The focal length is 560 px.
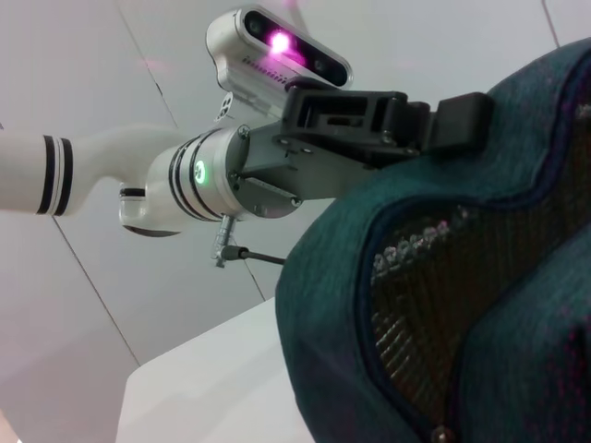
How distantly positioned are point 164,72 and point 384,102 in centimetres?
148.0

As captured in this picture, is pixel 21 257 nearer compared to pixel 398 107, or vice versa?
pixel 398 107

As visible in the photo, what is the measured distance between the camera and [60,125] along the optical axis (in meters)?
1.518

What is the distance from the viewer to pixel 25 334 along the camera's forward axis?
149.5 cm

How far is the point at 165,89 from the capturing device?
1580 millimetres

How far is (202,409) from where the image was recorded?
0.455 metres

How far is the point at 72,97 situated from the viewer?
152.0cm

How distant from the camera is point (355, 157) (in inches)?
9.06

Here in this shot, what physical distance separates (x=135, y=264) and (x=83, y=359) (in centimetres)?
29.5

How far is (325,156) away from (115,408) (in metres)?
1.547

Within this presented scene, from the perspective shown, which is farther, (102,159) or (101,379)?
(101,379)

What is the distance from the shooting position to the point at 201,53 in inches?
62.72

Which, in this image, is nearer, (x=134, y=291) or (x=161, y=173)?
(x=161, y=173)

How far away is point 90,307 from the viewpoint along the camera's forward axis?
5.016 ft

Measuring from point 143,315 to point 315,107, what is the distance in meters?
1.451

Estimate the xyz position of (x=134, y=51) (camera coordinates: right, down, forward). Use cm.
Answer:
(-46.0, -47.4, 154.6)

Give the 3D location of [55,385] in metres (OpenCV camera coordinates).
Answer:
(-0.669, 0.440, 1.536)

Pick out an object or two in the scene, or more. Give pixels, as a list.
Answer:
- bag (463, 305)
